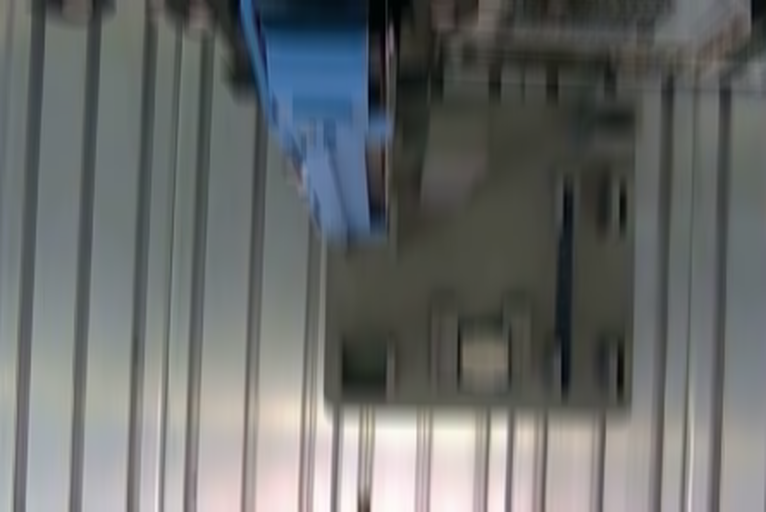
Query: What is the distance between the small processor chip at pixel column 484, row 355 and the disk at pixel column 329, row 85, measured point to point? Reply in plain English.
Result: Estimated: 0.343 m.
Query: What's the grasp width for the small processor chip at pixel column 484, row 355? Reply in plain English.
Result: Around 0.031 m across.
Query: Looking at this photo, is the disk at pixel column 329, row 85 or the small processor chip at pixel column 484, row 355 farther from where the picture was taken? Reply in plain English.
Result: The small processor chip is deeper.
